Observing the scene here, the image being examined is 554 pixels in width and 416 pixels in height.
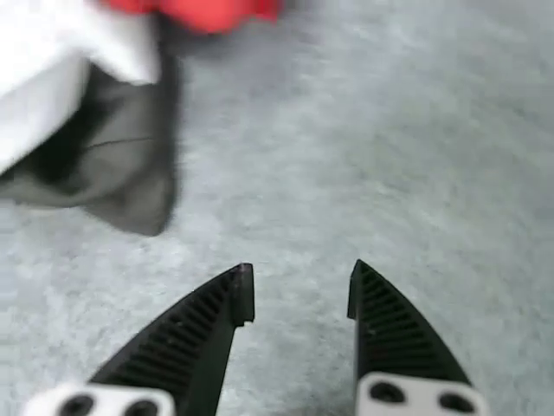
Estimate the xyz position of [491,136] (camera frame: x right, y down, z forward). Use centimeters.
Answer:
(9.9, -3.1, 17.5)

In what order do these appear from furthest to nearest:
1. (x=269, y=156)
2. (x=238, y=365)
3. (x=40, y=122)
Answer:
(x=238, y=365)
(x=269, y=156)
(x=40, y=122)

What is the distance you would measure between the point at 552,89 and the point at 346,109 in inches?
3.50

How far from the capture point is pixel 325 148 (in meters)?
0.176

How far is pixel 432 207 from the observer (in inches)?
7.31

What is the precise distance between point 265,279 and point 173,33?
118mm

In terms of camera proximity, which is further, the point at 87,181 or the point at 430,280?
the point at 430,280

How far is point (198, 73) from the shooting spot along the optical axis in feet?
0.544

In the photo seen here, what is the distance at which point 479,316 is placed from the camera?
0.205 meters

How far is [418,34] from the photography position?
0.162 metres

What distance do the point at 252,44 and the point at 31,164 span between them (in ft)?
0.312

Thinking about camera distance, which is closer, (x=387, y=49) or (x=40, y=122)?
(x=40, y=122)

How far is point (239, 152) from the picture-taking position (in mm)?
177

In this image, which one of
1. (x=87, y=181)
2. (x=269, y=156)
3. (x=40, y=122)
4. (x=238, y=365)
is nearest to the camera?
(x=40, y=122)

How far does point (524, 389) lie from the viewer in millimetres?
225

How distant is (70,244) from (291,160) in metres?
0.113

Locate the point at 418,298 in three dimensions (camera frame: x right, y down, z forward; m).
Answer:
(0.077, 0.047, 0.201)

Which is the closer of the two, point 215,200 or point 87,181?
point 87,181

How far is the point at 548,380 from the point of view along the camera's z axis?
224 millimetres

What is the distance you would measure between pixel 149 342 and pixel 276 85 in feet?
0.382

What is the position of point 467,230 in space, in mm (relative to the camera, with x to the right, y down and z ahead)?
(96, 12, 190)

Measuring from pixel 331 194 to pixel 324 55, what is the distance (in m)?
0.060

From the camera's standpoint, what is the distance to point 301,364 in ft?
0.698
